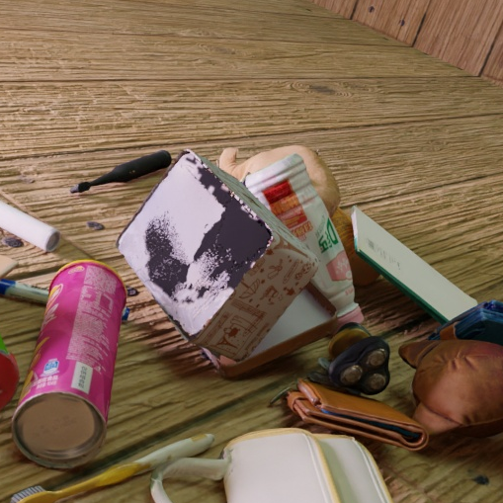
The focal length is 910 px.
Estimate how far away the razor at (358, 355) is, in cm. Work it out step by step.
Opposite edges: (358, 324), (358, 393)
Actual size parallel to the image plane ≈ 6.8 cm
Size in pixels = 393 - 324 = 69 px
Distance = focal length × actual size / size in pixels = 910 × 6.8 / 69 = 89.7 cm
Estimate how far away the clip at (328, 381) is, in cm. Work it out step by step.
Opposite edges: (311, 370), (359, 380)
Actual size parallel to the image plane ≈ 4.8 cm
Size in pixels = √((359 - 311)² + (380 - 370)²) = 49 px
Distance = focal length × actual size / size in pixels = 910 × 4.8 / 49 = 89.1 cm
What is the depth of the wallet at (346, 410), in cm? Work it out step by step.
Opposite edges: (282, 394), (428, 438)
Actual size parallel to the image plane ≈ 13.3 cm
Size in pixels = √((428 - 282)² + (438 - 394)²) = 152 px
Distance = focal length × actual size / size in pixels = 910 × 13.3 / 152 = 79.6 cm
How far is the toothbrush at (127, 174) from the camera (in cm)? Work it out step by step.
Opposite edges: (70, 192), (171, 156)
Actual size parallel to the image plane ≈ 14.0 cm
Size in pixels = √((171 - 70)² + (192 - 156)²) = 107 px
Distance = focal length × actual size / size in pixels = 910 × 14.0 / 107 = 119.1 cm
